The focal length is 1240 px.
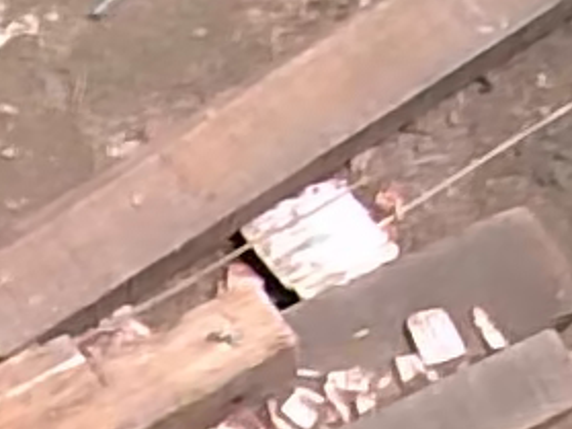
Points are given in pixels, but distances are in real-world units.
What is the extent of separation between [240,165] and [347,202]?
0.07 m

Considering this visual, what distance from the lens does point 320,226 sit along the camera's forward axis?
633mm

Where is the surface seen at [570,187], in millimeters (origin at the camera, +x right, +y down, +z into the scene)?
(152, -14, 676)

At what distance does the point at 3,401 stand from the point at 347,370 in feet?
0.53

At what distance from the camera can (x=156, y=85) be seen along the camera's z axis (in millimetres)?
666

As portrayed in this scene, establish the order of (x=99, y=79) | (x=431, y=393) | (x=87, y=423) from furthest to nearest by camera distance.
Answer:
1. (x=99, y=79)
2. (x=431, y=393)
3. (x=87, y=423)

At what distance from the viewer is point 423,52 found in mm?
652

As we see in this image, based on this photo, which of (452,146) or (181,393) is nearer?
(181,393)

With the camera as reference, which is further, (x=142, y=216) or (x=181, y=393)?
(x=142, y=216)

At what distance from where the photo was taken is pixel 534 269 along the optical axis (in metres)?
0.60

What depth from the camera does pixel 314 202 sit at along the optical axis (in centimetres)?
64.0

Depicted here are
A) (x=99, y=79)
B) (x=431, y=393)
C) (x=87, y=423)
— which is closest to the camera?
(x=87, y=423)

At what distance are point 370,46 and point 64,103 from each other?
0.538 feet

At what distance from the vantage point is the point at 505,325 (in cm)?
59.1

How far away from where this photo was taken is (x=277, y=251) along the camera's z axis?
2.050 ft

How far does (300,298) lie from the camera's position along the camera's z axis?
0.61 meters

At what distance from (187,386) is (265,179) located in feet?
0.44

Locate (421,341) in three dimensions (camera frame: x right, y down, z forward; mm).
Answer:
(63, 60, 587)

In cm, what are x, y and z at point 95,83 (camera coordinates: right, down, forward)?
(-10.3, -7.1, 66.2)

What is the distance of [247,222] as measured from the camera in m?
0.62

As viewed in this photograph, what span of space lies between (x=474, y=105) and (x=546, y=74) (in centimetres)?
4.6

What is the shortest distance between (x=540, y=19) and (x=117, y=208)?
27.0 centimetres

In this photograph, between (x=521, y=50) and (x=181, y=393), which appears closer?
(x=181, y=393)
